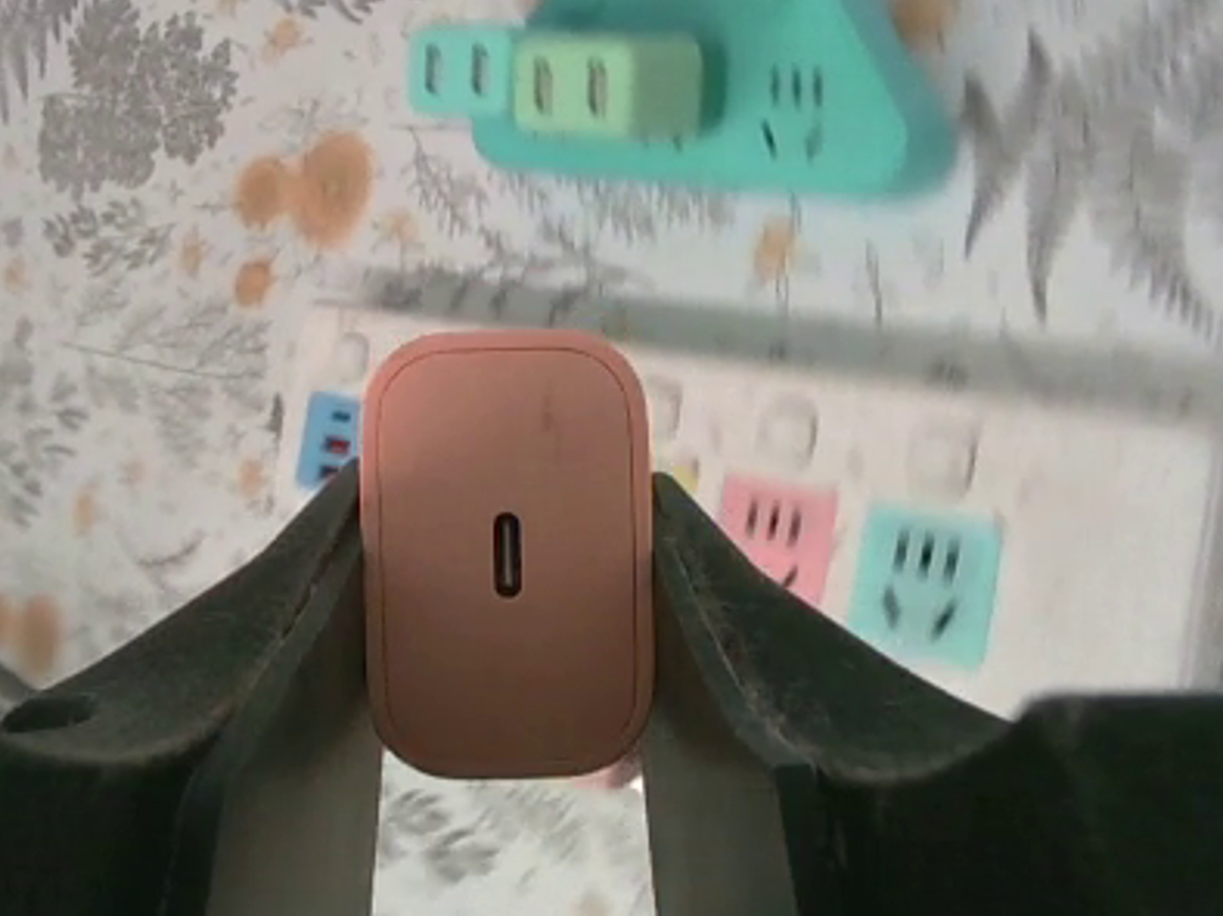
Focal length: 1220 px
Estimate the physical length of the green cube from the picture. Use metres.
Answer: 0.051
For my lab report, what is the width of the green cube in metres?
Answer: 0.025
